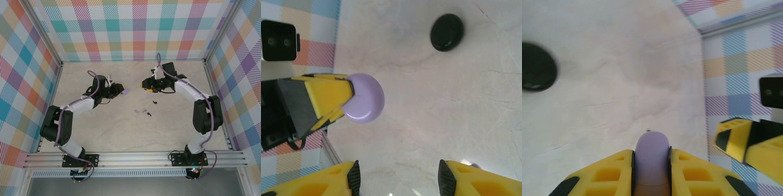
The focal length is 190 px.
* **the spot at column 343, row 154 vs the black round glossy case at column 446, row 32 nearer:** the black round glossy case at column 446, row 32
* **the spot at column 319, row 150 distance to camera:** 811 mm
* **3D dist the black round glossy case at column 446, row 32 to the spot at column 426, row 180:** 224 mm
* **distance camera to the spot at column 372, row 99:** 175 mm
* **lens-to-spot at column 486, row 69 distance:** 220 mm
